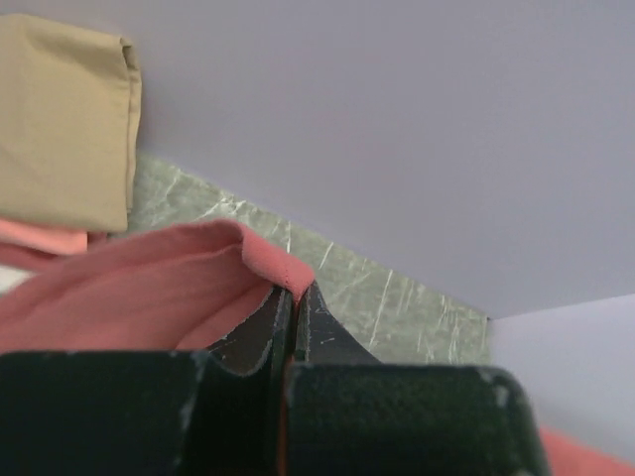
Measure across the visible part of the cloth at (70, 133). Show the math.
Actual size ≈ 20.6 cm
Edges: (70, 26), (70, 227)
Apparent size = 227 - 26 = 201 px
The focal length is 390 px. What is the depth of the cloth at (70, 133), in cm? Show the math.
Depth = focal length × actual size / apparent size = 390 × 20.6 / 201 = 40.0 cm
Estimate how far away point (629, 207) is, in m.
0.528
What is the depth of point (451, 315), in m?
0.840
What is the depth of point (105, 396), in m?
0.032
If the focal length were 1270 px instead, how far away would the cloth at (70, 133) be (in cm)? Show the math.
Depth = focal length × actual size / apparent size = 1270 × 20.6 / 201 = 130.2 cm
